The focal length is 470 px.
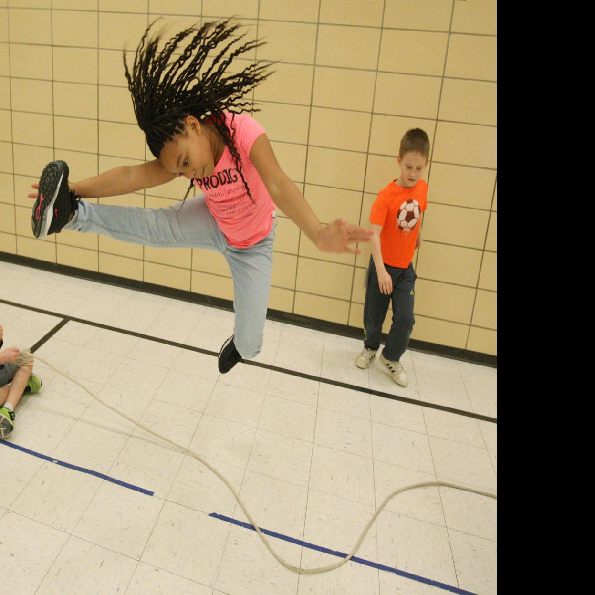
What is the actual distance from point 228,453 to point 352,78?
7.01ft

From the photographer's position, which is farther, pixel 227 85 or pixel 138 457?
pixel 138 457

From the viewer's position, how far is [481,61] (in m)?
2.57

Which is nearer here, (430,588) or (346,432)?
(430,588)

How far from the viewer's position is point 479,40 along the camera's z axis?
2.54 m

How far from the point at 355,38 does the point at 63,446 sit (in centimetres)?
256

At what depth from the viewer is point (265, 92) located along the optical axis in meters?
2.85

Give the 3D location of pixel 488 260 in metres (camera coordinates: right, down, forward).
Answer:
(1.16, -0.23, 2.89)

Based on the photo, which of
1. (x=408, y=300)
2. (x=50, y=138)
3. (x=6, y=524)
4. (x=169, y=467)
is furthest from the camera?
(x=50, y=138)

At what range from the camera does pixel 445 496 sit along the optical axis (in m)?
2.00

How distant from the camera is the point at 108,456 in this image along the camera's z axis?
2.01 metres

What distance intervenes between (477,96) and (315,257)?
4.33ft

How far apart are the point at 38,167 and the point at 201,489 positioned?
109 inches

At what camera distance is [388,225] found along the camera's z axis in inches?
103

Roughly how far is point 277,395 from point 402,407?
67cm

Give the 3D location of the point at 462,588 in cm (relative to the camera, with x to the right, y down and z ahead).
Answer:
(57, 100, 163)

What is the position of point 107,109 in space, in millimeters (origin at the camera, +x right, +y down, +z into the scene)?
(-1267, -1254, 3164)

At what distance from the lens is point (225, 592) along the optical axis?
154 cm

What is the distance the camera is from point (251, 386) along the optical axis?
2.56 m

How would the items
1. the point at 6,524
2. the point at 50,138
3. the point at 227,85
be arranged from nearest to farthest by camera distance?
the point at 227,85 < the point at 6,524 < the point at 50,138

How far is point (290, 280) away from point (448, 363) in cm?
117

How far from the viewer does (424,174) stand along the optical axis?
2801 millimetres
